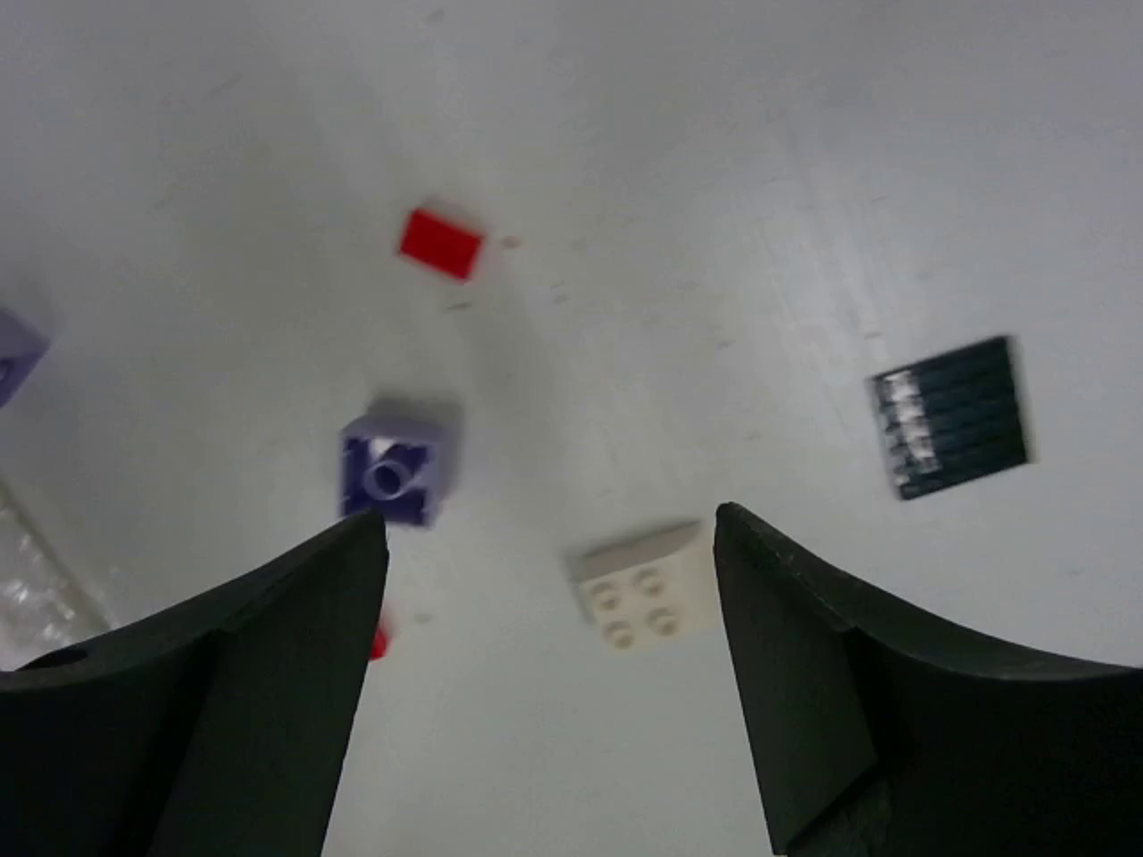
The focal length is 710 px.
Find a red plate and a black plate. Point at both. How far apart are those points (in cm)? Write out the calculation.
Red plate: at (442, 243), depth: about 22.6 cm
Black plate: at (951, 416), depth: about 24.5 cm
Difference in the image plane: about 18.2 cm
Depth difference = 24.5 - 22.6 = 1.9 cm
Total distance = sqrt(difference in the image plane^2 + depth difference^2) = sqrt(18.2^2 + 1.9^2) = 18.3 cm
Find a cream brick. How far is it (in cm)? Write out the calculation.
Pixel: (638, 595)
Edges: (635, 534), (662, 638)
Size in pixels = sqrt((662 - 635)^2 + (638 - 534)^2) = 107 px
Actual size: about 3.8 cm
Distance from the camera = focal length * actual size / size in pixels = 710 * 3.8 / 107 = 25.2 cm
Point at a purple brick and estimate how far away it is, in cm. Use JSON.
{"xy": [395, 468], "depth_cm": 23.1}
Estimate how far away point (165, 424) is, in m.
0.248
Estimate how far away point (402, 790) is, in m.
0.293
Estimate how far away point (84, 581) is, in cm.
26.5
